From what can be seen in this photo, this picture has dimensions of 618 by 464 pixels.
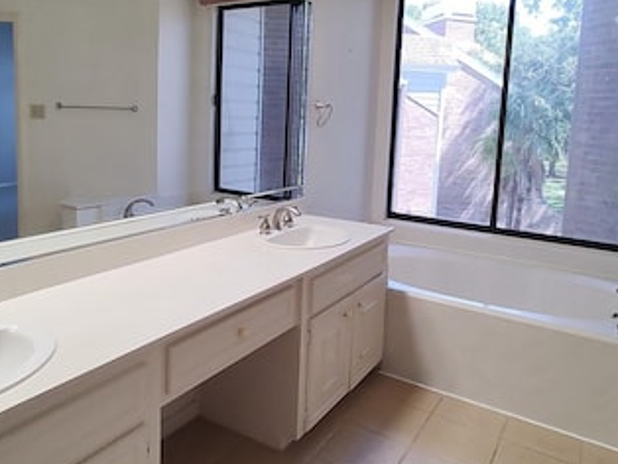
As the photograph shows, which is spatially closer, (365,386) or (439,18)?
(365,386)

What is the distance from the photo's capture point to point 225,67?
83.6 inches

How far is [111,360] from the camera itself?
1.09 metres

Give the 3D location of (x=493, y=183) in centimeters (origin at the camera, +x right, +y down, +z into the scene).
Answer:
(115, -33, 329)

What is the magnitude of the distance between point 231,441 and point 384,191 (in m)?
2.03

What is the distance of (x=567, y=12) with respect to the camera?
289 cm

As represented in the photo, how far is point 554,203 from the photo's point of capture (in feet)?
10.3

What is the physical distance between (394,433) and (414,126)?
201cm

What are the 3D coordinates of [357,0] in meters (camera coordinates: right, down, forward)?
(0.29, -1.43, 2.99)

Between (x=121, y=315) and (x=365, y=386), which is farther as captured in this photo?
(x=365, y=386)

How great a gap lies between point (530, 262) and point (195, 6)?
7.97 feet

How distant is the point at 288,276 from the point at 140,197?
62 cm

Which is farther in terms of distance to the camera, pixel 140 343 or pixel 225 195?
pixel 225 195

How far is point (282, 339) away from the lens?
1.96 m

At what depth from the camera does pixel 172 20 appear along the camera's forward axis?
184cm

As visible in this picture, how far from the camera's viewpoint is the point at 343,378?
2306mm

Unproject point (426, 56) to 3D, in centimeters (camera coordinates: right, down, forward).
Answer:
(77, -119, 332)

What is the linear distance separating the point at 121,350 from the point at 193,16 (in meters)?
1.38

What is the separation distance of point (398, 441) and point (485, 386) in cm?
54

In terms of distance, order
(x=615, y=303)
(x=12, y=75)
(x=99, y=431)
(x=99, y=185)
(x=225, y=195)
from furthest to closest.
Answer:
(x=615, y=303) > (x=225, y=195) > (x=99, y=185) > (x=12, y=75) > (x=99, y=431)

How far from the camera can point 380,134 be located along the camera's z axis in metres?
3.53

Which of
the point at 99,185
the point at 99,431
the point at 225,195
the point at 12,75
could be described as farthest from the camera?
the point at 225,195

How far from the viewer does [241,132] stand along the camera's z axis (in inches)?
90.3
